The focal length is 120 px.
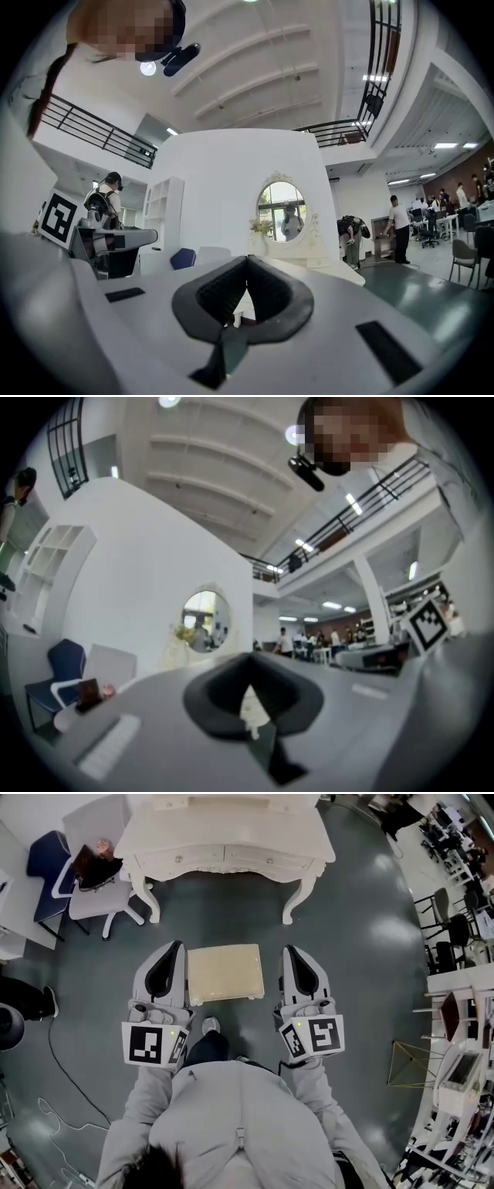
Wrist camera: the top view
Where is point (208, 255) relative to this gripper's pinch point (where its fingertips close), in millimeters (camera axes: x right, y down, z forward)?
(-424, 590, 1099)

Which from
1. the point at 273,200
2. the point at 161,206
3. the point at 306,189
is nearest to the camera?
the point at 306,189

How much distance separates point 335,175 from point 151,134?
6.007m

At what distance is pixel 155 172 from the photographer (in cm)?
254.0

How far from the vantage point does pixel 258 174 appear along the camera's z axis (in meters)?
1.183

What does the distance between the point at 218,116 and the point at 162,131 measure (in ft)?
8.056

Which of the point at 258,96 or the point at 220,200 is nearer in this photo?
the point at 220,200

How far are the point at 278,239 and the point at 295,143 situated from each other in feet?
3.155

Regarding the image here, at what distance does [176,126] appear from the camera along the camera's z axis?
3749 mm

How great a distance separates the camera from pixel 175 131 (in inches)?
151.12

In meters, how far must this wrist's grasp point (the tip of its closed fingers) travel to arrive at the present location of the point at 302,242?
0.932

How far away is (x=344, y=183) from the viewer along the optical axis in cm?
283.1

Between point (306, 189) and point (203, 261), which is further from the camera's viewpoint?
point (203, 261)

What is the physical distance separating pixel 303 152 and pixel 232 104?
4678 mm

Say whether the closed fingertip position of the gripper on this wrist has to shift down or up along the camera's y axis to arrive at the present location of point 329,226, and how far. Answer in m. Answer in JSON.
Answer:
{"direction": "down", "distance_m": 0.173}

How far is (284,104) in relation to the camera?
3918 mm

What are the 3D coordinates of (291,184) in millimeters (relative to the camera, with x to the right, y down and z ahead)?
(401, -135, 1011)

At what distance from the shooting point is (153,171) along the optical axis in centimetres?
264.6

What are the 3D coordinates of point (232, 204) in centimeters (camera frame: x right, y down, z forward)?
(-16.3, 6.5, 124.6)

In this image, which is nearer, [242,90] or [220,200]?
[220,200]

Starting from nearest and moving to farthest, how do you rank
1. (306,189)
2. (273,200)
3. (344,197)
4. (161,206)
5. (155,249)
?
(306,189) → (273,200) → (155,249) → (161,206) → (344,197)

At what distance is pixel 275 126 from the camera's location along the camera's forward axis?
4.904m

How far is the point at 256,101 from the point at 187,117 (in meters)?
2.997

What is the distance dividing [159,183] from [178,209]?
681 mm

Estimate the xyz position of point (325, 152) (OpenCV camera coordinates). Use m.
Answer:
(1.741, -1.036, 2.209)

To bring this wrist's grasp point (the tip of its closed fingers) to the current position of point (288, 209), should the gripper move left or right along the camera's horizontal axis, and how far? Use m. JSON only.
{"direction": "right", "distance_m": 0.373}

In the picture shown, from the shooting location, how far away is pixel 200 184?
61.30 inches
